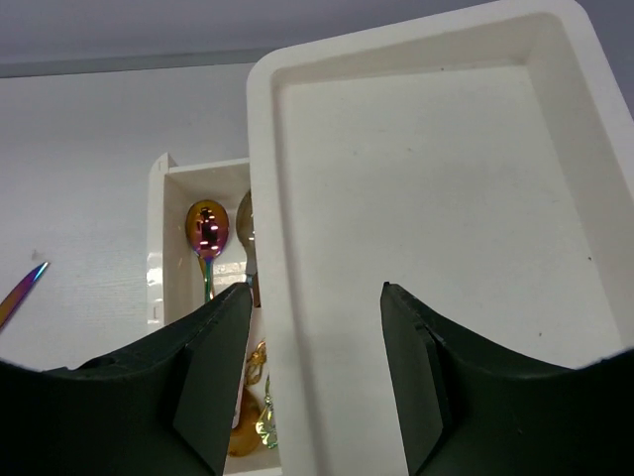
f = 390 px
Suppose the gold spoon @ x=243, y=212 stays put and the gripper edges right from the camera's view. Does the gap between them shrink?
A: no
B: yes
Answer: A
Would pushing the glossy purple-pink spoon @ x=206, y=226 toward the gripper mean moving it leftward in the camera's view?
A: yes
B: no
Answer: B
